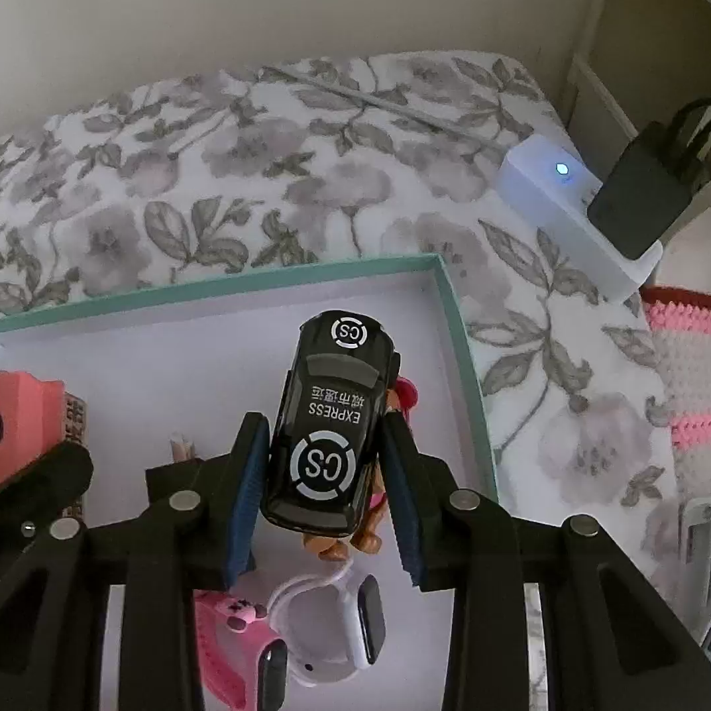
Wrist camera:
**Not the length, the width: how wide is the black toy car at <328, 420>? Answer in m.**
0.028 m

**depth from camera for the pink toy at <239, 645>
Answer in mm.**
118 mm

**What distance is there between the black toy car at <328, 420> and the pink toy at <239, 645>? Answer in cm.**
10.5 cm

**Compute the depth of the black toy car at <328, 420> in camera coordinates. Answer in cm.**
11.0 cm

